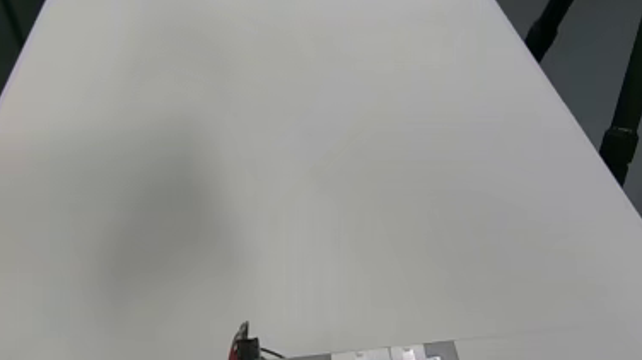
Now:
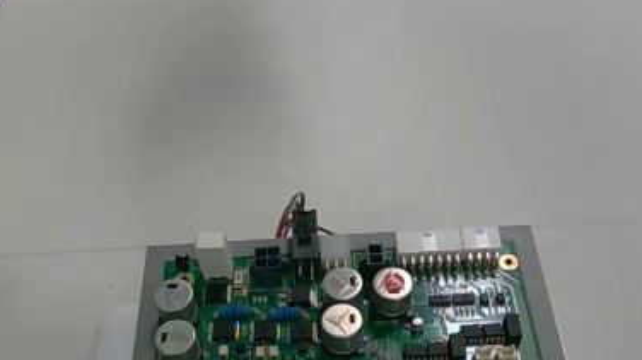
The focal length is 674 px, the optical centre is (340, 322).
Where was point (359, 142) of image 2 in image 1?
[308, 269]
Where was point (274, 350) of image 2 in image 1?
out of view
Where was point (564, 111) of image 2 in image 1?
[495, 232]
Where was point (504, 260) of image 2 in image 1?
out of view
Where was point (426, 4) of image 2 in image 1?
[366, 143]
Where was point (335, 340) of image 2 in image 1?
out of view
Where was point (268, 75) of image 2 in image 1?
[224, 213]
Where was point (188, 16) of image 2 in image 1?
[150, 162]
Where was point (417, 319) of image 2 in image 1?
out of view
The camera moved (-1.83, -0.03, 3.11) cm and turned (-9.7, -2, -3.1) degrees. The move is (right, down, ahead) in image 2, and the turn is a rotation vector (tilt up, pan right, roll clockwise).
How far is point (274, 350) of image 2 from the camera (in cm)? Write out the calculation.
Match in image 1: out of view, so can't triangulate
Depth by eye: about 29.9 cm
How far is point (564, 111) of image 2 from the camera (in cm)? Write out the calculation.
Match in image 1: (495, 232)
Lens distortion: small
Without the rotation = (495, 232) rotated by (9.7, 2, 3.1) degrees = (534, 120)
Disparity in x = 534 - 564 = -30 px
Pixels from centre = 534 - 340 = 194 px
Depth = (focal length * move right - pixels from centre * move ahead) / disparity = (674 * (-1.83) - 194 * 3.11) / (-30) = (-1233.42 - 603.34) / (-30) = -1836.76 / (-30) = 61.2 cm
